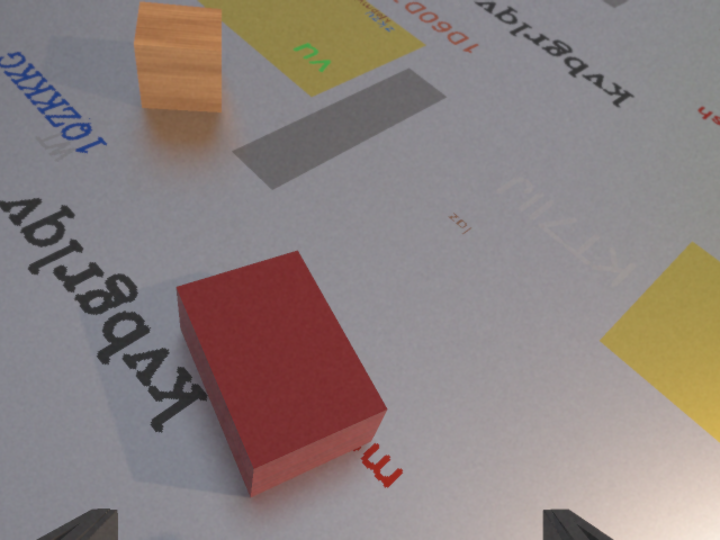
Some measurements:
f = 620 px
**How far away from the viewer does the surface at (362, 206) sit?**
11.3 in

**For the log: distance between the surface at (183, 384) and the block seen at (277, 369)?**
1.7 in

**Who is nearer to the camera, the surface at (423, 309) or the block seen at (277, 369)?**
The block seen at (277, 369)

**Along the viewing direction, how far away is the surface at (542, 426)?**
9.3 in

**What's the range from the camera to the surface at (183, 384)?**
8.7 in

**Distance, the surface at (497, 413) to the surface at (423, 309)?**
2.0 in

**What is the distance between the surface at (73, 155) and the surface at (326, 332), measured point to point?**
5.9 in

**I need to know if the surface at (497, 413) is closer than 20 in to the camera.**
Yes

